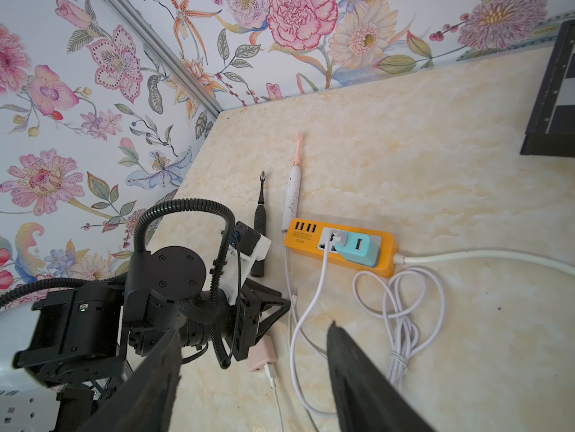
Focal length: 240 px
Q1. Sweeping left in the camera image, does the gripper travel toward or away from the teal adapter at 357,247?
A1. away from

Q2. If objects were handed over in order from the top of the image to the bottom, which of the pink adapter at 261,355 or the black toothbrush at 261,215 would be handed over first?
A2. the black toothbrush

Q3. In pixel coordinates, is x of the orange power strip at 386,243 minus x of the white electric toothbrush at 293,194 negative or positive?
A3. positive

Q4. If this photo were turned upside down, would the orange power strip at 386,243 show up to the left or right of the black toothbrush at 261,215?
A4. left

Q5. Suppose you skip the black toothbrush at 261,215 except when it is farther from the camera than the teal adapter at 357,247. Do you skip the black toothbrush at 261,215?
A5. no

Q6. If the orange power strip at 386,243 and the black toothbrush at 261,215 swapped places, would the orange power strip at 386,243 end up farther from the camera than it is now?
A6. yes

